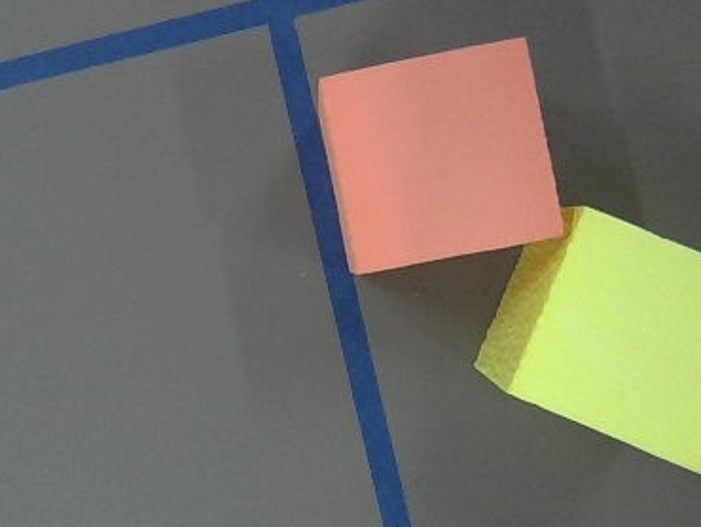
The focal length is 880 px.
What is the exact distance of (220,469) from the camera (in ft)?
1.075

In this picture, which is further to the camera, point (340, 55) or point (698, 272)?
point (340, 55)

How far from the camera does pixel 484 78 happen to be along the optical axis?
0.837 ft

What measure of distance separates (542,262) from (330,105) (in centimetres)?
8.6

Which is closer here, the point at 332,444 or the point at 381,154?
the point at 381,154

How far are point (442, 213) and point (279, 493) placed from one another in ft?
0.443

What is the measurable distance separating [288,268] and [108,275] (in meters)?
0.068

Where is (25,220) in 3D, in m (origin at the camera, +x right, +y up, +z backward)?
(-0.122, 0.016, -0.321)

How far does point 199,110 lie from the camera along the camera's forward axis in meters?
0.322

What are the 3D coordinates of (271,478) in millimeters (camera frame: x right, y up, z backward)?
(-29, -80, -329)

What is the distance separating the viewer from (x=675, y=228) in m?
0.330

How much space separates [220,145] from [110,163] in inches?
1.64

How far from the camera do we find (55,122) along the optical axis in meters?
0.320

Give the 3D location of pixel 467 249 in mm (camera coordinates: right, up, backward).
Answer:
(33, 4, -256)

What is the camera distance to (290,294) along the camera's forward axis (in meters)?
0.326

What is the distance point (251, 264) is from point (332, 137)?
83mm

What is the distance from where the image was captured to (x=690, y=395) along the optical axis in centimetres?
26.2

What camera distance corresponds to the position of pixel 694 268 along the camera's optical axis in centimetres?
26.0

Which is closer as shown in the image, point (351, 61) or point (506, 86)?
point (506, 86)

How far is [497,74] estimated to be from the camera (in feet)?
0.837

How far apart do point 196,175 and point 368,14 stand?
0.284ft
